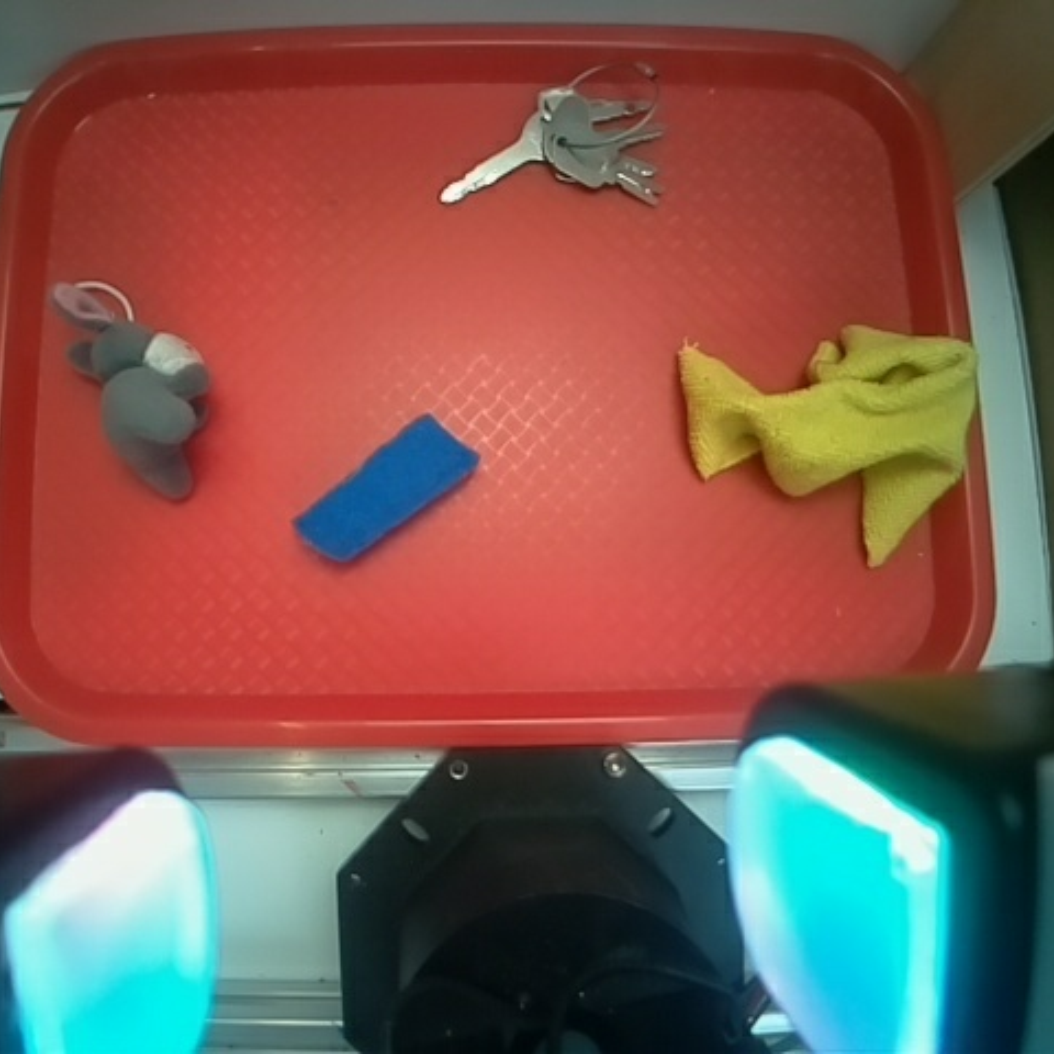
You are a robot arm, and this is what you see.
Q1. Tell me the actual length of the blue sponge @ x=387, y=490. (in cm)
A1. 7.1 centimeters.

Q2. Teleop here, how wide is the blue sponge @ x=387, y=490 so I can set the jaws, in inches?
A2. 1.2 inches.

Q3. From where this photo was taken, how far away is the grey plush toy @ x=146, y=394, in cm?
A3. 26.6 centimeters.

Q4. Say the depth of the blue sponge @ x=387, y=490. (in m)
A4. 0.291 meters.

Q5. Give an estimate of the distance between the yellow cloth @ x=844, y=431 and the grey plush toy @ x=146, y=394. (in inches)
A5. 10.7 inches.

